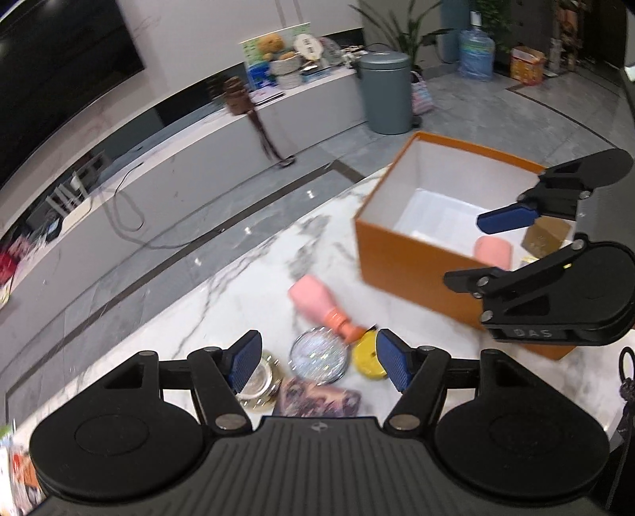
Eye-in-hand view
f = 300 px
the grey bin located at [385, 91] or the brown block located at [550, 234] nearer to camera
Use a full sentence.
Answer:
Between the grey bin located at [385, 91] and the brown block located at [550, 234], the one closer to the camera is the brown block.
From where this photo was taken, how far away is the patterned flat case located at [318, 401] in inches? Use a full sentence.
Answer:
In camera coordinates, the patterned flat case located at [318, 401] has a depth of 10.9 inches.
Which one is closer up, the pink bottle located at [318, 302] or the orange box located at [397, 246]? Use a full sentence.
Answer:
Of the pink bottle located at [318, 302] and the orange box located at [397, 246], the lower depth value goes to the orange box.
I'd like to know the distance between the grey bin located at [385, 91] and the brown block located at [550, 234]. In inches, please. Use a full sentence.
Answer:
The straight-line distance between the grey bin located at [385, 91] and the brown block located at [550, 234] is 45.2 inches.
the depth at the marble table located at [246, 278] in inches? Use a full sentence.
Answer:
The marble table located at [246, 278] is at a depth of 17.1 inches.
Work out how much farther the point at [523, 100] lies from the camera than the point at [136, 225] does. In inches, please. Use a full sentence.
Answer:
The front-to-back separation from the point at [136, 225] back to the point at [523, 100] is 12.5 inches.
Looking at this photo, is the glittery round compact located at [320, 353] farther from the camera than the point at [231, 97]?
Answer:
no
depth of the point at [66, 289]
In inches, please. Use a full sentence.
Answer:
The point at [66, 289] is at a depth of 42.2 inches.
